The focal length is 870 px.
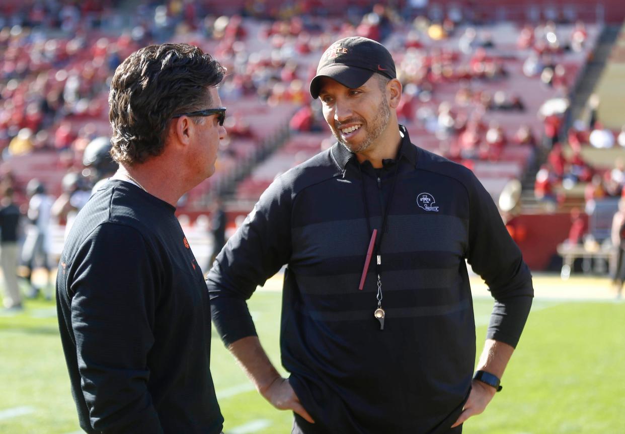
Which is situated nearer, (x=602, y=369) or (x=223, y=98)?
(x=602, y=369)

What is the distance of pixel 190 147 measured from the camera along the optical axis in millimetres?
2496

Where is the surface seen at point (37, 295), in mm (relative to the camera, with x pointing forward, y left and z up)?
(14695, 4666, -1328)

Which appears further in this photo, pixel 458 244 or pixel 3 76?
pixel 3 76

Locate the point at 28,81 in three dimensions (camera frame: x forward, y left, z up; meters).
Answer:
(34.91, 11.43, 5.47)

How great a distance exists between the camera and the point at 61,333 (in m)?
2.46

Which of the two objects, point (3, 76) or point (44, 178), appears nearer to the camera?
point (44, 178)

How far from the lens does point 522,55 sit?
28422 millimetres

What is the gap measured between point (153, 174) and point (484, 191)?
134 centimetres

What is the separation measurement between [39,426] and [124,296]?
4.61m

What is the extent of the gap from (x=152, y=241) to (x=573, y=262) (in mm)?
16679

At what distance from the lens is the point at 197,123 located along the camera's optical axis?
248cm

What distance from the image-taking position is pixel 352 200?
10.1 feet

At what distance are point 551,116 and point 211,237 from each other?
10.8m

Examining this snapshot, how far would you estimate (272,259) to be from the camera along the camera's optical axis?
3.21m

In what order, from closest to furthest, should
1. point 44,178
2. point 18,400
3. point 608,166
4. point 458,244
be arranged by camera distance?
point 458,244
point 18,400
point 608,166
point 44,178

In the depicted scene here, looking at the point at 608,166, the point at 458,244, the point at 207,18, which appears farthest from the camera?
the point at 207,18

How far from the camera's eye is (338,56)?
3100mm

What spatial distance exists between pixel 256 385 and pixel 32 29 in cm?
3968

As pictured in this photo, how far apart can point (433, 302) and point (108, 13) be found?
39406 millimetres

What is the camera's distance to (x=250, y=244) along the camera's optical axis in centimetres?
318

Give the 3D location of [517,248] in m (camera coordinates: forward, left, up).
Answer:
(3.28, -0.77, -0.12)

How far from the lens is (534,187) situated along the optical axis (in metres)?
21.3
